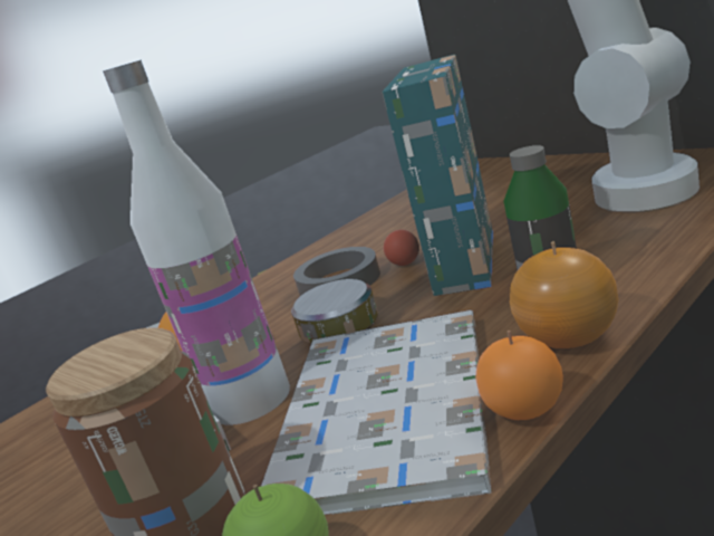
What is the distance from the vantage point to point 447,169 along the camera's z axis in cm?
65.5

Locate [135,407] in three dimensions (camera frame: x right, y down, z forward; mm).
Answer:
(-129, 81, 399)

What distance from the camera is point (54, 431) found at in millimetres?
663

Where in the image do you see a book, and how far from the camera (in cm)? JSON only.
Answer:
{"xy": [387, 418], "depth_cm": 50.5}

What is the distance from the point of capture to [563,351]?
55.2cm

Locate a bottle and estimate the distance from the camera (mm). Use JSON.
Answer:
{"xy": [196, 261], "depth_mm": 532}

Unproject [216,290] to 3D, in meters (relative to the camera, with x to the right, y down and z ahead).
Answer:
(-0.111, 0.018, 0.544)

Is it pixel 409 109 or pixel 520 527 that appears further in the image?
pixel 520 527

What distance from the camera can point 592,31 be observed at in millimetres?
736

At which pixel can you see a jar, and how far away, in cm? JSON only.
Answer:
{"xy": [145, 437], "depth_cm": 40.3}

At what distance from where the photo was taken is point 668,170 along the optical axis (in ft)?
2.517

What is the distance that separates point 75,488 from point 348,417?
0.237m

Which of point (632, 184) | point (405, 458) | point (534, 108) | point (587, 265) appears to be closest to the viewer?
point (405, 458)

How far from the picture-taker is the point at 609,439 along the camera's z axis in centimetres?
124.9

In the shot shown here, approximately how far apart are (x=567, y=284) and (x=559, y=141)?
1.958ft

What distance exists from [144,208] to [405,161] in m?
0.256

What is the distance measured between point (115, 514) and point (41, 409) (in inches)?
13.66

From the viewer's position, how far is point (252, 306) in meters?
0.570

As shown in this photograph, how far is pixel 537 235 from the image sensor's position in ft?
2.003

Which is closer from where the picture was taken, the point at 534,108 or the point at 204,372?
the point at 204,372

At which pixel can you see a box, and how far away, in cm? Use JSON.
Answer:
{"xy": [442, 174], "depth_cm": 65.8}
